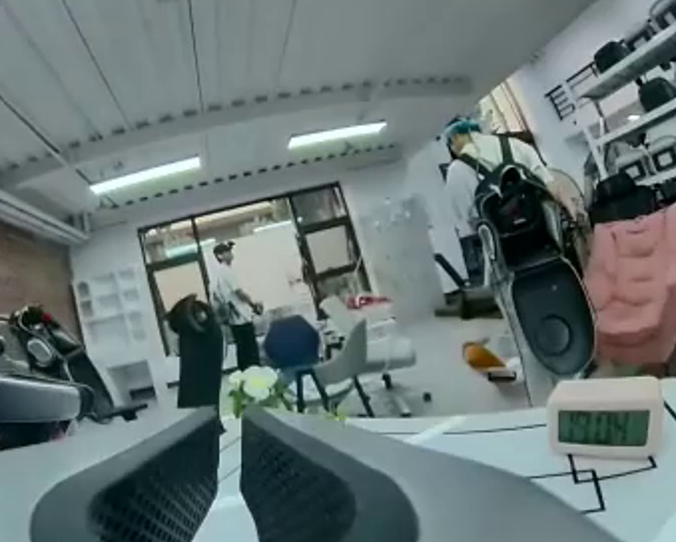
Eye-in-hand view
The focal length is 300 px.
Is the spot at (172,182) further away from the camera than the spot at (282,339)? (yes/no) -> Yes.
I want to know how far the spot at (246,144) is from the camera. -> 11.2 feet.
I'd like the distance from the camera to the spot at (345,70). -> 9.0 feet.
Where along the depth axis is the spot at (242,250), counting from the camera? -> 13.5 feet.
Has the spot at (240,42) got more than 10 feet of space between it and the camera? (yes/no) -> No.
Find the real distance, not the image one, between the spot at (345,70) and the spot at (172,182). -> 8.6 feet.
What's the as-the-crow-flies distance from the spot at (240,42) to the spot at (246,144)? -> 5.3 feet.
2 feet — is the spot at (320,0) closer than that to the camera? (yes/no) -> No.
